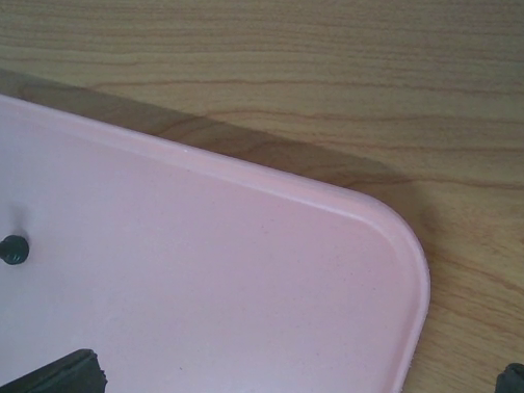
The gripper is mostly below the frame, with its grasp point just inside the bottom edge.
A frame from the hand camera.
Is the pointing axis of your fingers within 1.5 cm of the pink tray at pixel column 247, row 299?
Answer: No
Tell the distance of the fingers tips to the tiny black pawn at pixel column 11, row 250.
Answer: About 18.8 cm
Robot, how far forward along the approach axis is the pink tray at pixel column 247, row 299 from your fingertips?
Answer: About 7.3 cm
